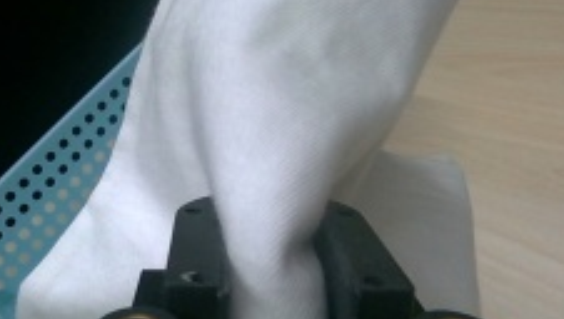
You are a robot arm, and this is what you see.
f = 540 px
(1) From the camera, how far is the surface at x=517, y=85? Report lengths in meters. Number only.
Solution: 0.382
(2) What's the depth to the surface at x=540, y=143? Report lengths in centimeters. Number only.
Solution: 34.3
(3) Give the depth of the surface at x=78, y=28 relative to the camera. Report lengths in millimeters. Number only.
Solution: 900
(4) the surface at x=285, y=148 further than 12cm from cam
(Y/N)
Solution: N.
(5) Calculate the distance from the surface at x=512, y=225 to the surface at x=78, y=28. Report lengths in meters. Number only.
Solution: 0.796
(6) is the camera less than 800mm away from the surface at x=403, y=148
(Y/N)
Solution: Y.
